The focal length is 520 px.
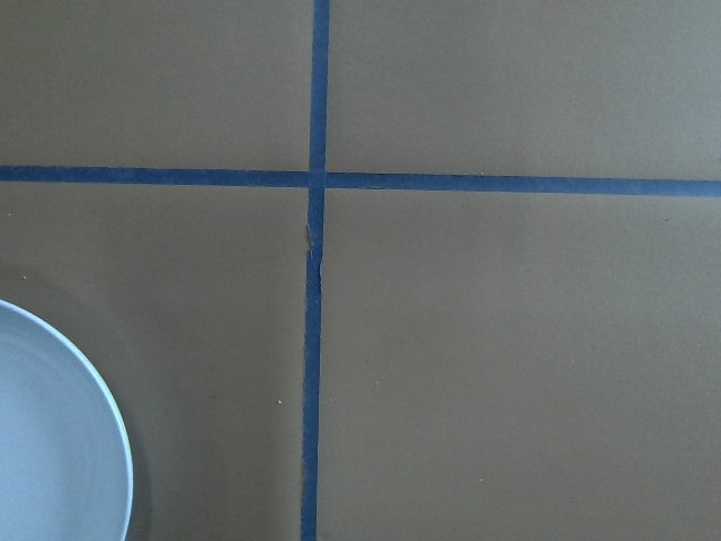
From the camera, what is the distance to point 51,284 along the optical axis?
0.33 metres

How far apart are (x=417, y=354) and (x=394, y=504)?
97 millimetres

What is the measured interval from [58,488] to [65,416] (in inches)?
1.82

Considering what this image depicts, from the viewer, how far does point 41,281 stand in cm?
32.8

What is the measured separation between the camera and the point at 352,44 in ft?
1.08

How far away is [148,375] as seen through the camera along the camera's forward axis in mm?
330

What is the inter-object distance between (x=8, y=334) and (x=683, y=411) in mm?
427

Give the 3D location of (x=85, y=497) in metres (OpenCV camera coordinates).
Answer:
(-0.171, 0.141, 0.321)

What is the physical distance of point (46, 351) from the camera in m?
0.32

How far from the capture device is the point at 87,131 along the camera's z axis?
0.33 m

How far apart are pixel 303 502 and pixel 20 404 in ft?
0.61

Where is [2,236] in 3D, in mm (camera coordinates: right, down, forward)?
(-226, -21, 327)

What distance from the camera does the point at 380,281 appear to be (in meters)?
0.33

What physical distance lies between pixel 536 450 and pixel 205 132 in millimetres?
292

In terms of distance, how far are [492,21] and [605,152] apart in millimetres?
110

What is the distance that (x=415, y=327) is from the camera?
1.089 ft

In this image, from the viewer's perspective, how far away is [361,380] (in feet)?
1.09

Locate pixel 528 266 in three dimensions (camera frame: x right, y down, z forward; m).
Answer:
(0.107, -0.001, 0.332)
